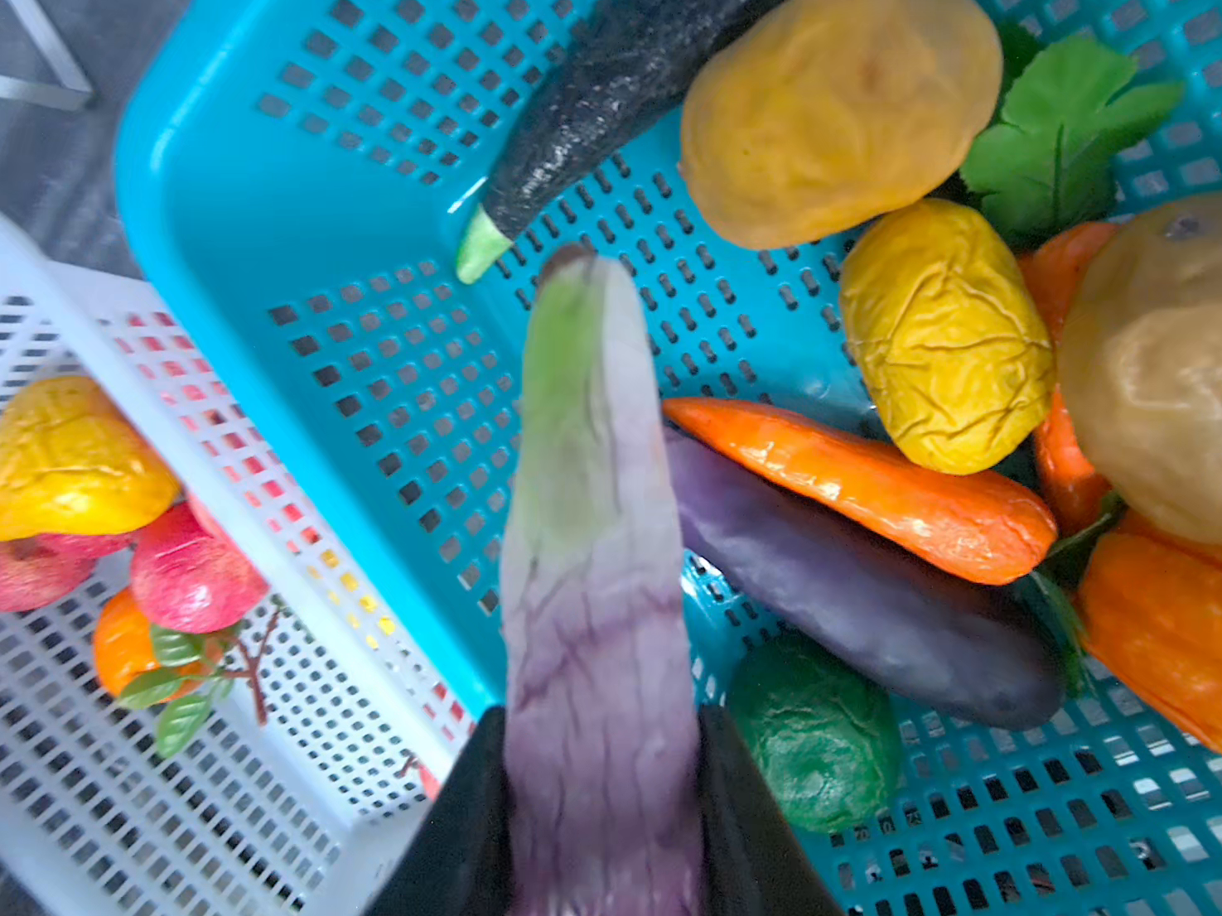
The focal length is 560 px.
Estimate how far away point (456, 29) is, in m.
0.162
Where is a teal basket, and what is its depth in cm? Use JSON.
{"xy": [340, 82], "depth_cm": 15.6}
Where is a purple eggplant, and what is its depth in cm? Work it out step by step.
Pixel: (942, 638)
Edge pixels: (825, 646), (878, 535)
Size in the image = √((878 - 825)² + (646 - 535)²) = 123 px
Actual size ≈ 4.3 cm
Distance = focal length × actual size / size in the image = 560 × 4.3 / 123 = 19.6 cm
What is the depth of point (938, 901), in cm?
21.9
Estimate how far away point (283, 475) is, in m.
0.192
